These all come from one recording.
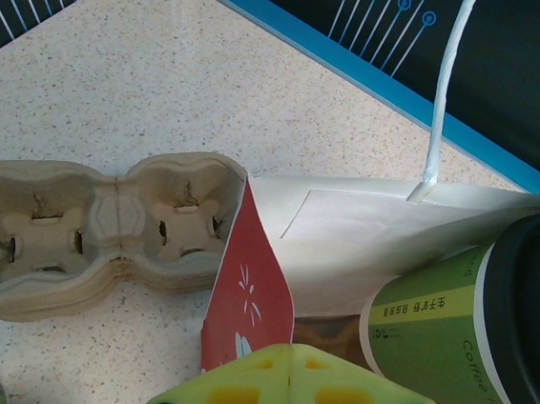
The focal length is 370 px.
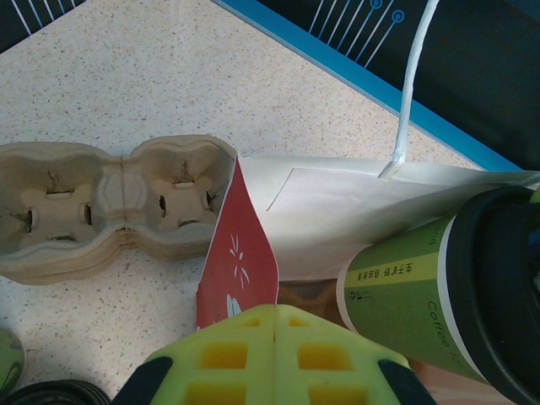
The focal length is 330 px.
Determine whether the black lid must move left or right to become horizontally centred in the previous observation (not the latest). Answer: Left
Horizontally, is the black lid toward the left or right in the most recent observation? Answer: Right
